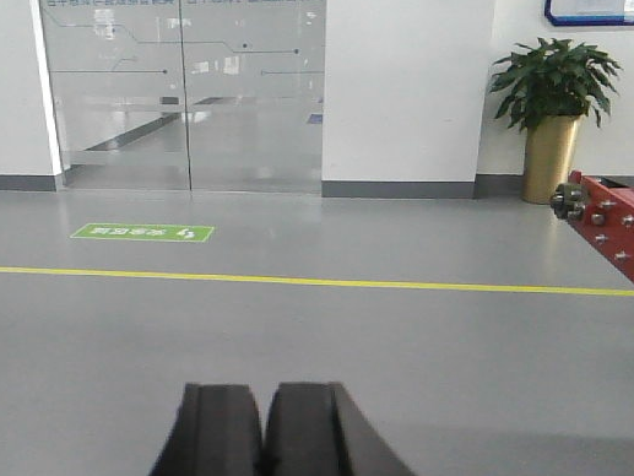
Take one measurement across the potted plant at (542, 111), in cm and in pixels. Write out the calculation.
Physical span ≈ 57.0 cm
Edge pixels: (492, 77), (576, 134)
Apparent span = √((576 − 492)² + (134 − 77)²) = 102 px
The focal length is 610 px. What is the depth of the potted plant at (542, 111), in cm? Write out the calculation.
Depth = focal length × physical span ÷ apparent span = 610 × 57.0 ÷ 102 = 340.9 cm
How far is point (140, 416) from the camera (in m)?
1.655
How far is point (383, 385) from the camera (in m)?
1.787
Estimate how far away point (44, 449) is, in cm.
153.0
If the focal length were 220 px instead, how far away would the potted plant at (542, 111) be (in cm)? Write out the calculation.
Depth = focal length × physical span ÷ apparent span = 220 × 57.0 ÷ 102 = 122.9 cm
